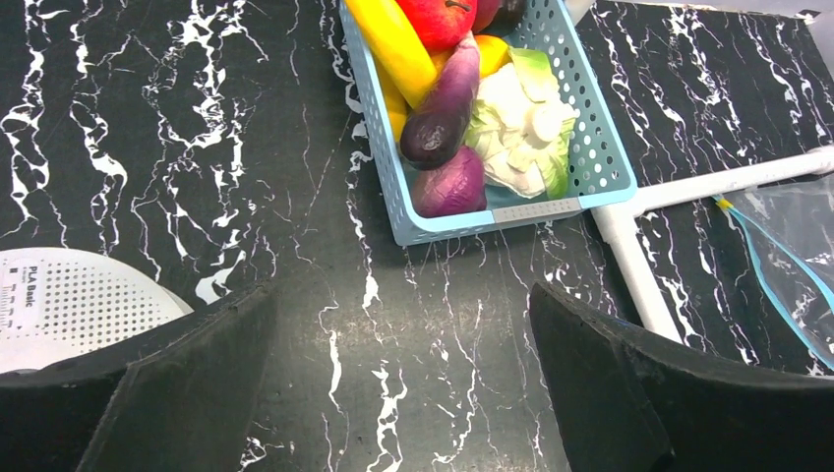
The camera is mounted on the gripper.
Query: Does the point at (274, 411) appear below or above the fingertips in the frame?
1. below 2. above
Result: 1. below
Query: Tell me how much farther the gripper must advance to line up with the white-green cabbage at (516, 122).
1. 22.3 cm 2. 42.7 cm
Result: 1. 22.3 cm
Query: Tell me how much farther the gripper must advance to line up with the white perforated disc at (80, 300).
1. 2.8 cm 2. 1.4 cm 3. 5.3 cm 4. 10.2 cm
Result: 3. 5.3 cm
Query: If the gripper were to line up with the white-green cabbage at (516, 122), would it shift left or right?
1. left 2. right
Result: 2. right
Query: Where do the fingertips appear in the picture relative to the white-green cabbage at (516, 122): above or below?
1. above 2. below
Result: 2. below
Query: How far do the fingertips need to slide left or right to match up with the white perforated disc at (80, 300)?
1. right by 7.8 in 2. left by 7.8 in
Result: 2. left by 7.8 in
